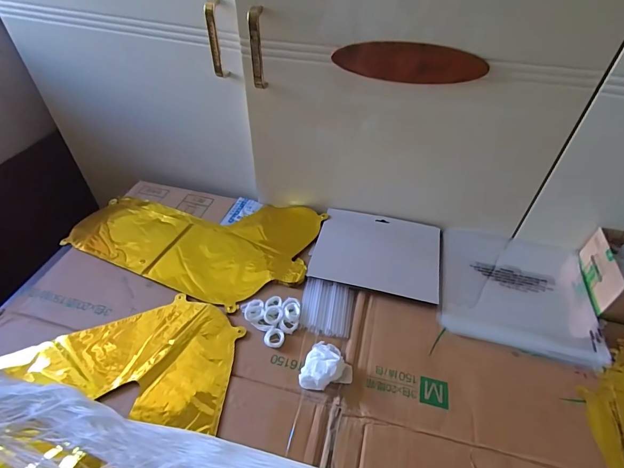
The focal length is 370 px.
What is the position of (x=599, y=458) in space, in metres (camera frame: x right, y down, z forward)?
(0.309, 0.241, 0.395)

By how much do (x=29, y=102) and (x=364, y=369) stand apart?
111.1cm

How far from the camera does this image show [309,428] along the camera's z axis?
414 millimetres

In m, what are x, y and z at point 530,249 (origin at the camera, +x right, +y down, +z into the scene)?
(0.512, 0.037, 0.858)

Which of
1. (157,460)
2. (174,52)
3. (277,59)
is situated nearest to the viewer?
(157,460)

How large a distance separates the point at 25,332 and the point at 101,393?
162mm

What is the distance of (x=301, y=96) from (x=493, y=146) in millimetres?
360

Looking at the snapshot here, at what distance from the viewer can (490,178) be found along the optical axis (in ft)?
2.198

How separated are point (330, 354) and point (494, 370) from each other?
21.2cm

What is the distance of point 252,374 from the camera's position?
1.488ft

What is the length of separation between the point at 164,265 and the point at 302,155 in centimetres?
33.8

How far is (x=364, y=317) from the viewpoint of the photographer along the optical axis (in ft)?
1.701

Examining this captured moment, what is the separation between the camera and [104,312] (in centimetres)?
51.7

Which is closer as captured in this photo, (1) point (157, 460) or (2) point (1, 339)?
(1) point (157, 460)

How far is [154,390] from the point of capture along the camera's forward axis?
0.433m

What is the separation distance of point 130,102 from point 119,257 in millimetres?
569

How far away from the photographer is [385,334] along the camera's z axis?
501mm

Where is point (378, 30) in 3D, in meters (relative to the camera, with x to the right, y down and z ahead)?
(0.202, -0.616, 1.109)

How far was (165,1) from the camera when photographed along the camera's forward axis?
37.56 inches

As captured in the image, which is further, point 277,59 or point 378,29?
point 378,29

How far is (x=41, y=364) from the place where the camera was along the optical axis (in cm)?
46.0

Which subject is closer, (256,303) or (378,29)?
(256,303)

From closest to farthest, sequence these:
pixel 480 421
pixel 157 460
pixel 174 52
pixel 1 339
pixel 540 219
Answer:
pixel 157 460
pixel 480 421
pixel 1 339
pixel 540 219
pixel 174 52
